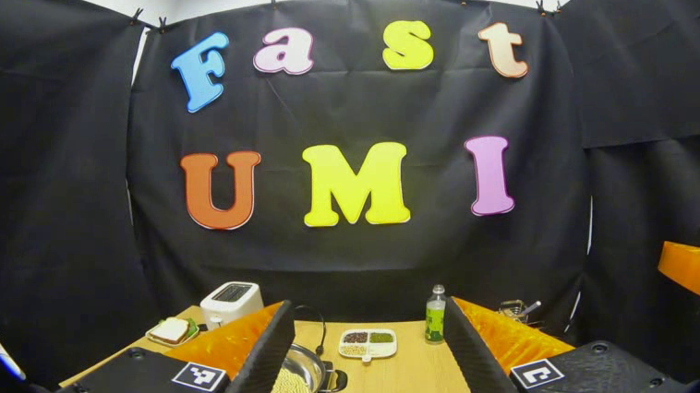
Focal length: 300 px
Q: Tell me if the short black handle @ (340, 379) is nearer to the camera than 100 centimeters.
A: yes
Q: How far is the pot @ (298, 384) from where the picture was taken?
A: 48.5 centimeters
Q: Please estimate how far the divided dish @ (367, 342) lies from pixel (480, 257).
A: 48.8 centimeters
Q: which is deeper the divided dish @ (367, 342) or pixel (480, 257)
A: pixel (480, 257)
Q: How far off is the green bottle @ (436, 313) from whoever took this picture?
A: 65.9 centimeters
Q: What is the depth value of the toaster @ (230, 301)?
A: 70.9 centimeters
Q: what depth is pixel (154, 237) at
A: 94.4 centimeters
